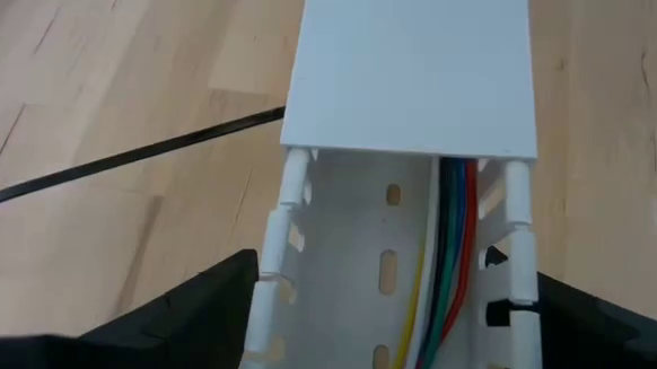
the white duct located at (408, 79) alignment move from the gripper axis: 0.009 meters to the right / 0.054 meters up
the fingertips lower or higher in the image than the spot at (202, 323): higher
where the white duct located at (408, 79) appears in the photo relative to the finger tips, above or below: above
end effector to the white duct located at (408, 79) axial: 0.007 meters
